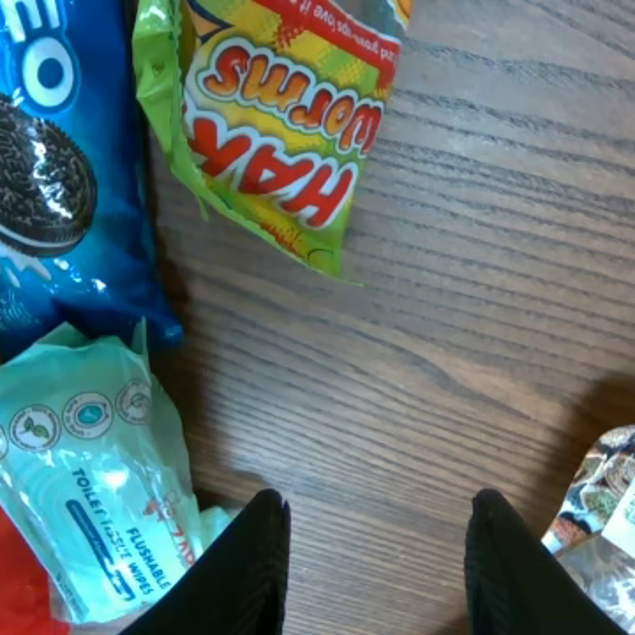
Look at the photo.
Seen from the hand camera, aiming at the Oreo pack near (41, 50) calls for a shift up.
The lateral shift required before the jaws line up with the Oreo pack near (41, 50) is 8.6 cm to the left.
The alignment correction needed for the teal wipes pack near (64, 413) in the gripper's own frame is 9.1 cm to the left and 2.8 cm down.
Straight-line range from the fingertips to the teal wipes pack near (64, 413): 11.8 cm.
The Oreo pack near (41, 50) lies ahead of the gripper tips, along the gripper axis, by 9.4 cm.
